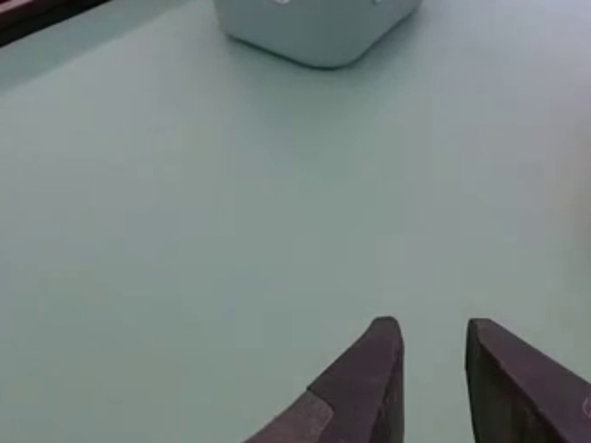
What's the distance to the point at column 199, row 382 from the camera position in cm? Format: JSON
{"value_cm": 20.6}

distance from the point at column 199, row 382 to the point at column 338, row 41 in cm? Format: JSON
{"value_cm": 19.3}

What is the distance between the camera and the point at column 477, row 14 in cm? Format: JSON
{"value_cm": 39.1}

